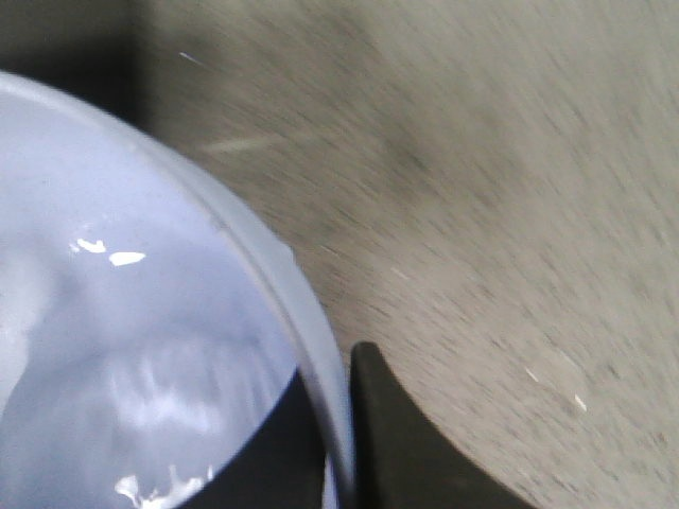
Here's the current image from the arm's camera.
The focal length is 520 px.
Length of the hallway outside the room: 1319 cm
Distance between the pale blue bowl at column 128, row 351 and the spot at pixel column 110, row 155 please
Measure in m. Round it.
0.06 meters.
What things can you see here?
A glossy pale blue bowl-like object, a dark gripper-like part, a blurry speckled grey-brown surface and a dark area in the top left corner.
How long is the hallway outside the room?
1319 cm
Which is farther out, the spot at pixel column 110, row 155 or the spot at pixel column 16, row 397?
The spot at pixel column 16, row 397.
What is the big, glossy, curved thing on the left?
It looks like a pale blue bowl
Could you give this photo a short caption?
Close-up of a shiny, curved rim
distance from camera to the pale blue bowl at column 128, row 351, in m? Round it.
0.16 meters.
